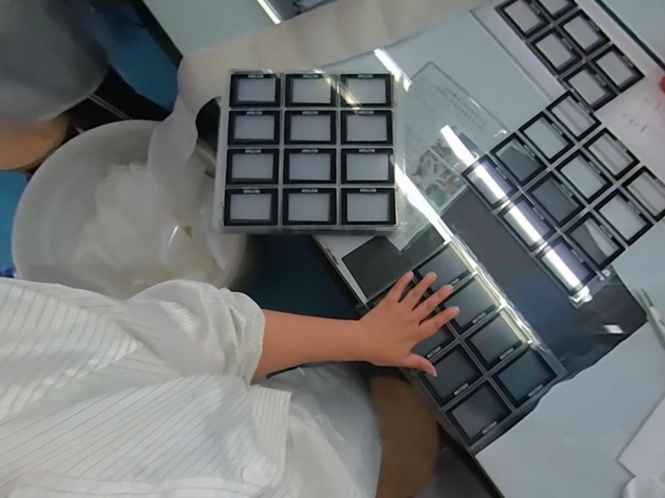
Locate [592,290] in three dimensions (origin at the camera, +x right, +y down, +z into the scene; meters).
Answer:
(0.428, 0.068, 0.560)

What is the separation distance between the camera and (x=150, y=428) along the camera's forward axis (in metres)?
0.193

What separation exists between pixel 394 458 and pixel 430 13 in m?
0.927

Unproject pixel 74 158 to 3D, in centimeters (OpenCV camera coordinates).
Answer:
(-64.2, -22.6, 85.1)

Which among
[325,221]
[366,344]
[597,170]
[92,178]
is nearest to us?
[366,344]

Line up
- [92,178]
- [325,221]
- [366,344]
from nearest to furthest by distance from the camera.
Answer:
[366,344], [325,221], [92,178]

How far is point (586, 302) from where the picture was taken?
55.3 centimetres

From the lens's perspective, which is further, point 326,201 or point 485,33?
point 485,33

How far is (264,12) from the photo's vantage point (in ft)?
3.724

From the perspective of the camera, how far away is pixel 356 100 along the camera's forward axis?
57.0 cm

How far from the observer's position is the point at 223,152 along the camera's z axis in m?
0.553

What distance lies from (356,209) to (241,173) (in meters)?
0.197

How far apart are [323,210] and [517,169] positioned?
35.2cm

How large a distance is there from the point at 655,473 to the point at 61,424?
724 mm

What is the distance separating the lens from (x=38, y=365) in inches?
6.70

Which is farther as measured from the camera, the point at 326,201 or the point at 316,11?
the point at 316,11

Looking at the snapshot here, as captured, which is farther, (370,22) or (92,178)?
(92,178)

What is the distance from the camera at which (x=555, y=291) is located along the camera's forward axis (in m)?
0.568

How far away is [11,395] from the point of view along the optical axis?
0.536ft

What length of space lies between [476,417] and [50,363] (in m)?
0.547

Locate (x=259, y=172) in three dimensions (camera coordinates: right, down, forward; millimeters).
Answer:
(-119, -125, 557)

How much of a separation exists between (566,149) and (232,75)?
0.593m

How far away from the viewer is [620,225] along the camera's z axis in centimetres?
58.0
